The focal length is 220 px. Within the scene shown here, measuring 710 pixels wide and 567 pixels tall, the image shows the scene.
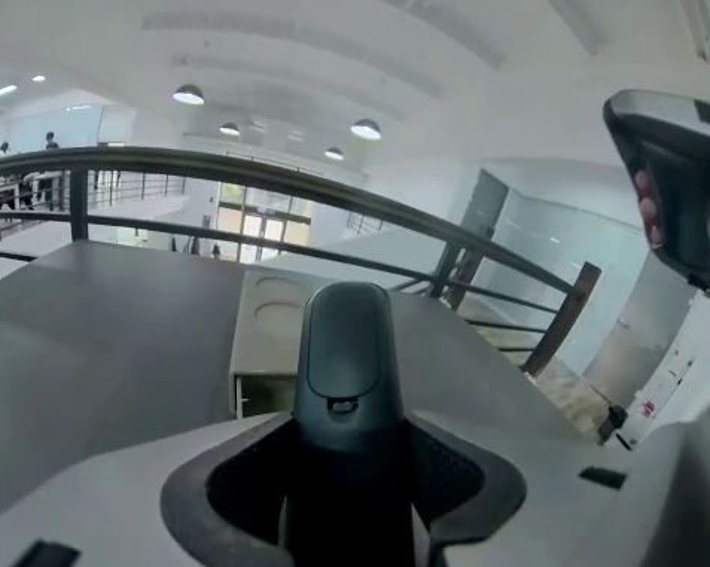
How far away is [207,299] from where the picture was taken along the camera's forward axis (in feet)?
1.331

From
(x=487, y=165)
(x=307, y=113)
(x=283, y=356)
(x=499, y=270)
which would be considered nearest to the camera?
(x=283, y=356)

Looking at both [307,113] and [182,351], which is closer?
[182,351]

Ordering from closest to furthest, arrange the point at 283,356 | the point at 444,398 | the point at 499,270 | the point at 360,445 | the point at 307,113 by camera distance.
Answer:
the point at 360,445 → the point at 283,356 → the point at 444,398 → the point at 499,270 → the point at 307,113

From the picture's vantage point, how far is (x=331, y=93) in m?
4.441

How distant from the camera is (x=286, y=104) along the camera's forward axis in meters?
5.180

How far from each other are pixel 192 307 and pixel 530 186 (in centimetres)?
493.7

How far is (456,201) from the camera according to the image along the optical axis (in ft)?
12.463

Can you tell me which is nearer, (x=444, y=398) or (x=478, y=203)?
(x=444, y=398)

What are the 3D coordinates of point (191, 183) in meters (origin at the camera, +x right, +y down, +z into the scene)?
(-5.471, -3.473, 6.308)

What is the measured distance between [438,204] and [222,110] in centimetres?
625.3

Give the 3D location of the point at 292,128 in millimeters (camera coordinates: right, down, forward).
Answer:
(-1769, -4535, 5778)

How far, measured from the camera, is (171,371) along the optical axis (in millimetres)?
229

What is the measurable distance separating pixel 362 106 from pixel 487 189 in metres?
3.510

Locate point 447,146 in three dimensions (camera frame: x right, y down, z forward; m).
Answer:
(1.709, -2.556, 3.727)

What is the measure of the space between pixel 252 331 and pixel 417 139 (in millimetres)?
5646

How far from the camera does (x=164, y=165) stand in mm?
480

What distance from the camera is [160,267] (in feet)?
1.554

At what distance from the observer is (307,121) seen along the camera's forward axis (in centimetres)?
570.4

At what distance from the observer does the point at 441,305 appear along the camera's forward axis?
2.422ft

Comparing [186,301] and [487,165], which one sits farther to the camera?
[487,165]

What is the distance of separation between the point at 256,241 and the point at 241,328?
0.503m

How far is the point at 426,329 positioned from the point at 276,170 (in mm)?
595
